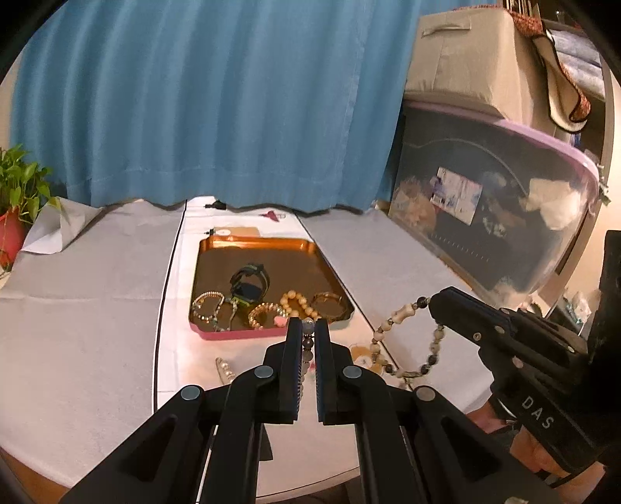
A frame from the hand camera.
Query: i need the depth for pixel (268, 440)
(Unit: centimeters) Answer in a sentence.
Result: Along the camera's viewing axis, pixel (268, 440) is 19.7 centimeters out.
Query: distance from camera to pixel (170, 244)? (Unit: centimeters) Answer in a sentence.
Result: The range from the camera to pixel (170, 244) is 45.5 centimeters.
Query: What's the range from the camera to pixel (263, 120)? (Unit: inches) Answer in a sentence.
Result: Pixel (263, 120) is at a depth of 20.1 inches.
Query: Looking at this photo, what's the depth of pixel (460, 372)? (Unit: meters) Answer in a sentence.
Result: Measured from the camera, pixel (460, 372) is 0.303 meters away.
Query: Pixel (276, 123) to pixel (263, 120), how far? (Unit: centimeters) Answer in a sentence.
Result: The distance of pixel (276, 123) from pixel (263, 120) is about 3.8 centimeters.
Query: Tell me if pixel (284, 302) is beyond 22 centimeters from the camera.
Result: yep
